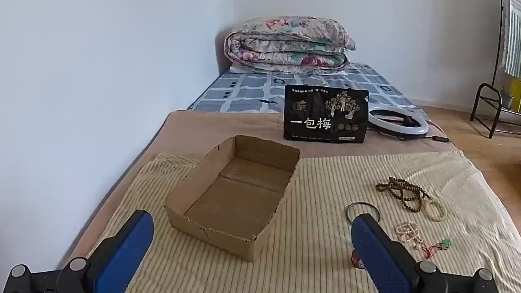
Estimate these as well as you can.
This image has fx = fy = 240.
I'd like the distance from the camera to the cardboard box @ (228, 201). 46.0 cm.
Could you tell me the width of the cardboard box @ (228, 201)? 17.8 cm.
